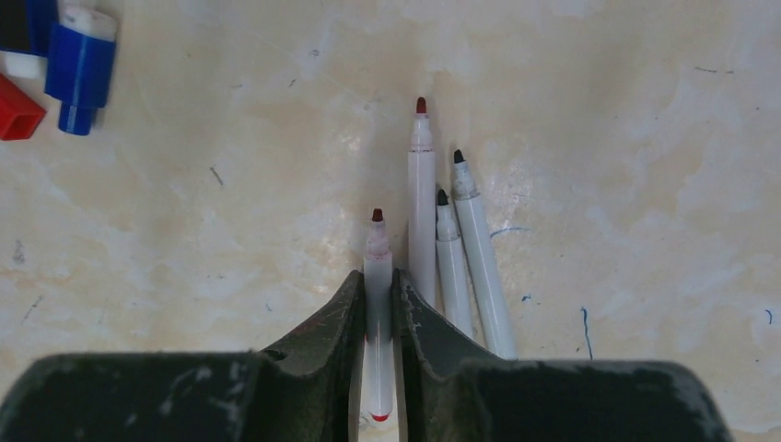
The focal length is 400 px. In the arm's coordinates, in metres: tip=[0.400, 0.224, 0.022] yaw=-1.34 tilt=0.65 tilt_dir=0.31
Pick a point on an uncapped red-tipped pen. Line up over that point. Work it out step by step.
Uncapped red-tipped pen: at (378, 249)
Going straight down, the gripper lands at: (380, 276)
Offset right in the image ≈ 0.000 m
Offset up in the image ≈ 0.014 m
Image right, in the arm's axes = (cos(yaw), sin(yaw)) = (cos(-1.34), sin(-1.34)) = (0.229, -0.973)
Image up, in the arm's axes = (-sin(yaw), cos(yaw)) = (0.973, 0.229)
Move = offset right × image right + offset up × image up = 0.000 × (0.229, -0.973) + 0.014 × (0.973, 0.229) = (0.014, 0.003) m
New position = tip + move = (0.400, 0.224) + (0.014, 0.003) = (0.414, 0.227) m
Length of the move = √(0.014² + 0.003²) = 0.014 m
Lined up to begin with (within 0.02 m)? 0.014 < 0.02, so yes
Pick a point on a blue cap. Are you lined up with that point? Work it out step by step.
Blue cap: at (81, 64)
Going straight down, the gripper lands at: (380, 276)
Offset right in the image ≈ -0.093 m
Offset up in the image ≈ 0.073 m
Image right, in the arm's axes = (cos(yaw), sin(yaw)) = (cos(-1.34), sin(-1.34)) = (0.229, -0.973)
Image up, in the arm's axes = (-sin(yaw), cos(yaw)) = (0.973, 0.229)
Move = offset right × image right + offset up × image up = -0.093 × (0.229, -0.973) + 0.073 × (0.973, 0.229) = (0.050, 0.107) m
New position = tip + move = (0.400, 0.224) + (0.050, 0.107) = (0.450, 0.331) m
Length of the move = √(0.050² + 0.107²) = 0.118 m
Lined up (within 0.02 m)? 0.118 ≥ 0.02, so no
